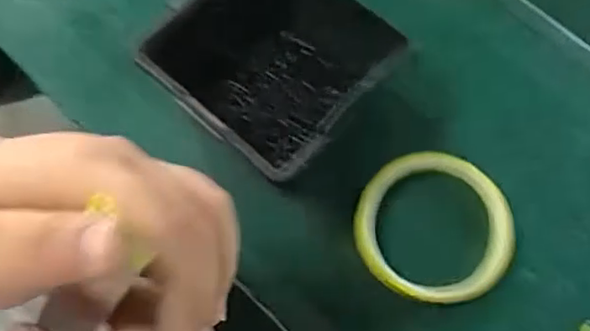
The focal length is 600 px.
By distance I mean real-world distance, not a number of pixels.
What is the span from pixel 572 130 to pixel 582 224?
0.201 ft

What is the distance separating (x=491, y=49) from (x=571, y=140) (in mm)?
84

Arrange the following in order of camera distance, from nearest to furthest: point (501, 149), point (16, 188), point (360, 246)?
point (16, 188), point (360, 246), point (501, 149)

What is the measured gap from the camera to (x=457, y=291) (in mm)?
339

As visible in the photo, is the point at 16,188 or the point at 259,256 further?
the point at 259,256

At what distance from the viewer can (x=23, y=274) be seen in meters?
0.182

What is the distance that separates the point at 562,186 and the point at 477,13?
0.140 m

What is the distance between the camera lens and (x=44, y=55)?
1.350ft

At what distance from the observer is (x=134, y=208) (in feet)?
0.617

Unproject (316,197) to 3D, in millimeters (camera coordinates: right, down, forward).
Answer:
(13, 20, 375)

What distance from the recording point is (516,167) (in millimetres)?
385

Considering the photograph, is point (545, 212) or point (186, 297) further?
point (545, 212)

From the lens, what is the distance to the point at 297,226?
1.227 feet

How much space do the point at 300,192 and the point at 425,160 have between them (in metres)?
0.079

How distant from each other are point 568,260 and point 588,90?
116 millimetres

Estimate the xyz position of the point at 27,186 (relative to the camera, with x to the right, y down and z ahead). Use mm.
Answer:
(-87, 7, 195)

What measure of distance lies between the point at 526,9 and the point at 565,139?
0.105m

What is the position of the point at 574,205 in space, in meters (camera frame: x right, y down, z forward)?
(0.176, 0.025, 0.378)

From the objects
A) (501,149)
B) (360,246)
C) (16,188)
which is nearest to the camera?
(16,188)

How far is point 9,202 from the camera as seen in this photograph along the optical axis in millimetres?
192

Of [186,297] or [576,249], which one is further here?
[576,249]

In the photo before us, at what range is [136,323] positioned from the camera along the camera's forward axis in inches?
9.65

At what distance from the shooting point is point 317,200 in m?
0.375
